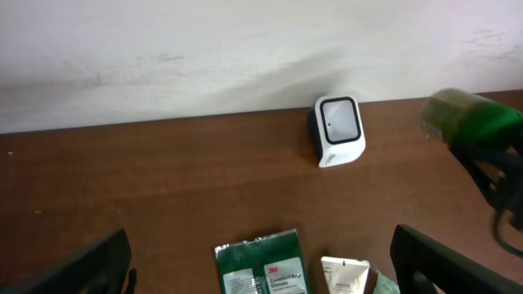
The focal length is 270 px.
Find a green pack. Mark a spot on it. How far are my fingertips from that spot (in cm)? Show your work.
Where the fingertips would meet: at (259, 242), depth ≈ 9.5 cm
Green pack: at (260, 264), depth ≈ 43.7 cm
Ahead = object depth - fingertip depth = 43.7 - 9.5 = 34.2 cm
Right of the fingertips ≈ -0.2 cm
Down from the fingertips ≈ 15.8 cm
Total distance = sqrt(ahead^2 + right^2 + down^2) = sqrt(34.2^2 + (-0.2)^2 + 15.8^2) = 37.7 cm
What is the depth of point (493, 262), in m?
0.51
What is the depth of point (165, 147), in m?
0.52
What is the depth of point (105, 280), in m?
0.08
